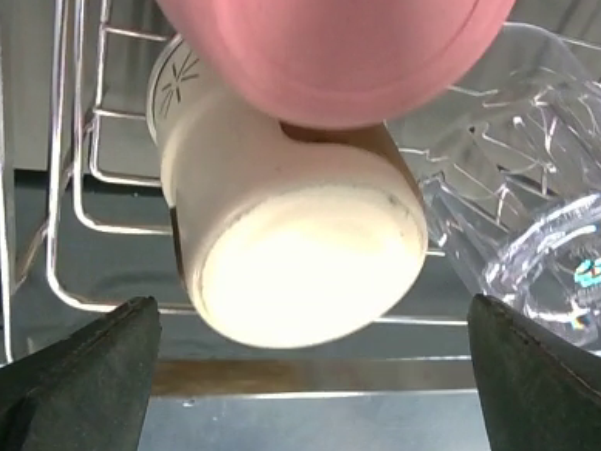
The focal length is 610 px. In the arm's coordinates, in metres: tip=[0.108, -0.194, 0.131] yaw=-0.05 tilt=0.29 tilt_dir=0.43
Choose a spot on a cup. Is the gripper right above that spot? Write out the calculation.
Cup: at (302, 223)
Spot straight below the gripper: (304, 289)
Offset right in the image ≈ 0.001 m
Offset up in the image ≈ 0.021 m
Image right, in the arm's axes = (cos(yaw), sin(yaw)) = (cos(-0.05), sin(-0.05)) = (0.999, -0.050)
Image up, in the arm's axes = (-sin(yaw), cos(yaw)) = (0.050, 0.999)
Move = offset right × image right + offset up × image up = 0.001 × (0.999, -0.050) + 0.021 × (0.050, 0.999) = (0.002, 0.021) m
Target = tip + move = (0.108, -0.194) + (0.002, 0.021) = (0.110, -0.173) m
Distance to move = √(0.002² + 0.021²) = 0.021 m
Lined up (within 0.02 m)? 0.021 ≥ 0.02, so no
